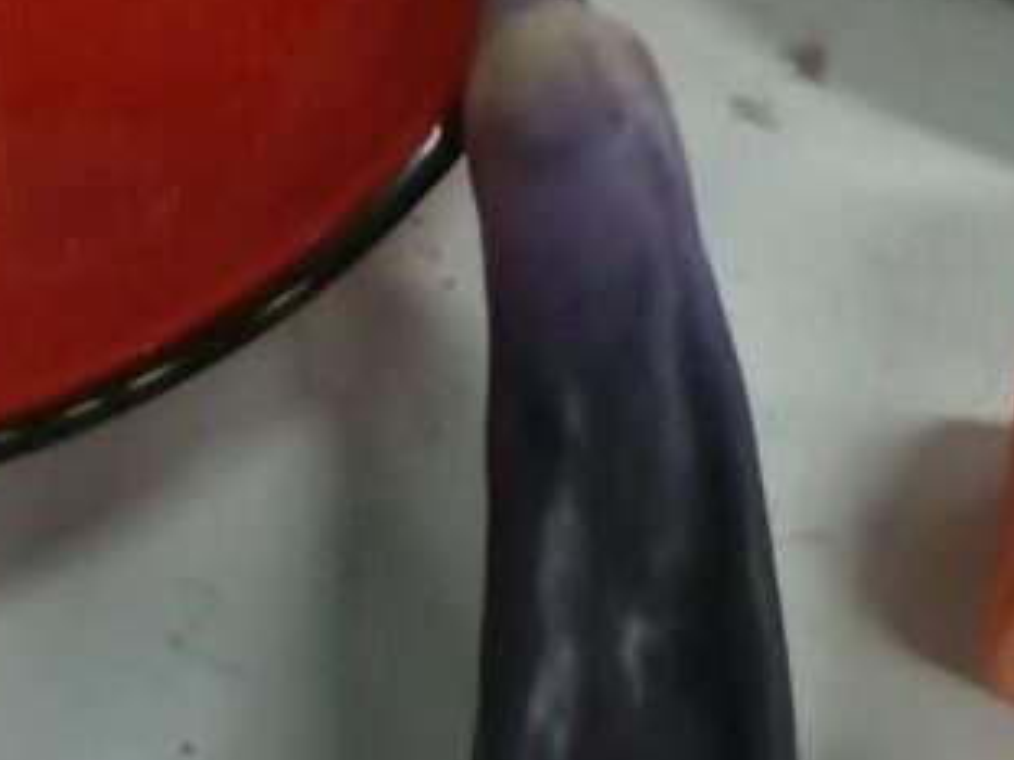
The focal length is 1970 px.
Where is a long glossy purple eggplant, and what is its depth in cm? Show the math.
Pixel: (634, 676)
Edges: (486, 594), (769, 573)
Span in pixels = √((769 - 486)² + (594 - 573)²) = 284 px
Actual span ≈ 2.5 cm
Distance from the camera = focal length × actual span / span in pixels = 1970 × 2.5 / 284 = 17.3 cm
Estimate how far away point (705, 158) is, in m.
0.278
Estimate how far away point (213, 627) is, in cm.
25.9
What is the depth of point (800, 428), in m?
0.264
